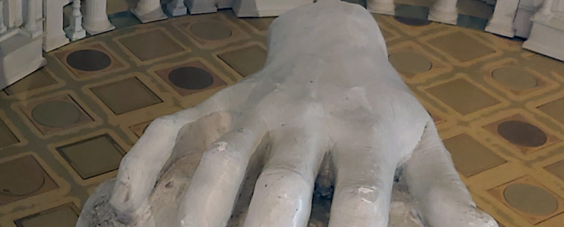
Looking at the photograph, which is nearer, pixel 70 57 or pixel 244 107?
pixel 244 107

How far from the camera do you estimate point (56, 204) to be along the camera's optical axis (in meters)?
10.2

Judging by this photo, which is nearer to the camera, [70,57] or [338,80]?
[338,80]

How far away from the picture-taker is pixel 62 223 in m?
9.93

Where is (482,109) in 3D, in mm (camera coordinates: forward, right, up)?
(13135, 2570, 62)

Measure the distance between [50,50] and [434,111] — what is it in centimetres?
512

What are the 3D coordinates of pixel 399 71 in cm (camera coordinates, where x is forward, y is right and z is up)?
(1382, 160, 58)

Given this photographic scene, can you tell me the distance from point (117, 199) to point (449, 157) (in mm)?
2785

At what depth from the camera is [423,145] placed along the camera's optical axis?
8.49m

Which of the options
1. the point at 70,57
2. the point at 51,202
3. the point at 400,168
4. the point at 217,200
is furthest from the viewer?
the point at 70,57

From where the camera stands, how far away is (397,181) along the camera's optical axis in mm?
8596

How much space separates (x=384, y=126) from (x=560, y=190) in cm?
442

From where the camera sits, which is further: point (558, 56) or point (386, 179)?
point (558, 56)

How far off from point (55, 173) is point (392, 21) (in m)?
6.52

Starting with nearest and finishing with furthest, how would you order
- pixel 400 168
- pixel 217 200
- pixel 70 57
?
pixel 217 200
pixel 400 168
pixel 70 57

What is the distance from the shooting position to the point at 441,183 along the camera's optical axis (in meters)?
7.95

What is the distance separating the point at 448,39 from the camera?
48.9 ft

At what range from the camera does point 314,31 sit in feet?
31.3

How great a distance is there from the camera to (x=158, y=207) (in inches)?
320

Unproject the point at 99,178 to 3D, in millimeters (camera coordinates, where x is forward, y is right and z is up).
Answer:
(10659, -1989, -709)

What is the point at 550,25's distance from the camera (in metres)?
14.7

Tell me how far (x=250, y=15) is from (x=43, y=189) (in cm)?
541

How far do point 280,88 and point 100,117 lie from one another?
13.1 feet
